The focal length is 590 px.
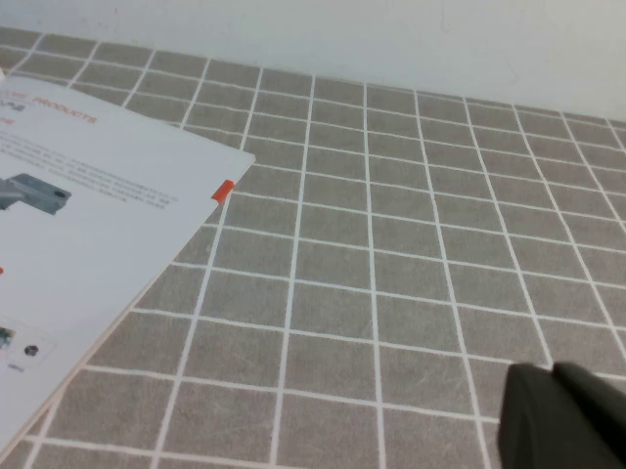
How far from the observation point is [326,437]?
268mm

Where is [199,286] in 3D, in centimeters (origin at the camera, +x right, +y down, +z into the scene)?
(-6.2, 2.2, 32.6)

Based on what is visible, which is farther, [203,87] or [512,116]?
[512,116]

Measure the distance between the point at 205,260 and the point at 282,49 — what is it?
27.8 cm

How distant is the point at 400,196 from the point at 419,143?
8.5 cm

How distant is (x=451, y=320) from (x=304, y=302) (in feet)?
0.28

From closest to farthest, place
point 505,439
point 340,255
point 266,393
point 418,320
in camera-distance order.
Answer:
point 505,439
point 266,393
point 418,320
point 340,255

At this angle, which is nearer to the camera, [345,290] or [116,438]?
[116,438]

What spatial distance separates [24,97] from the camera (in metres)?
0.44

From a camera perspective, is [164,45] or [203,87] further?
[164,45]

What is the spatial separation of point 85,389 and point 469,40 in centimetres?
44.0

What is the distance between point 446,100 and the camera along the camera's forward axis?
1.841 ft

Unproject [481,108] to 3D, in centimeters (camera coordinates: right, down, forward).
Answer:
(16.0, -13.0, 55.8)

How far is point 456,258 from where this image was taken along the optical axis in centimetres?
38.2

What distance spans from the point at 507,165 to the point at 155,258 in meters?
0.30

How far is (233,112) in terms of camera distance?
1.575 feet

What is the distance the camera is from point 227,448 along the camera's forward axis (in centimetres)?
25.6

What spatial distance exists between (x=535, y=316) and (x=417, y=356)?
3.42 inches

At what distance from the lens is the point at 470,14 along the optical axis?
1.708 feet

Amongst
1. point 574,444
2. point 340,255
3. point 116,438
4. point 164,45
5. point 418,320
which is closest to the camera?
point 574,444

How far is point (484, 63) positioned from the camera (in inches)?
21.63

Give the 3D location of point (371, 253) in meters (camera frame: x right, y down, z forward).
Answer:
(0.038, 0.004, 0.372)

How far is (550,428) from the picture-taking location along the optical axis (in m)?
0.09
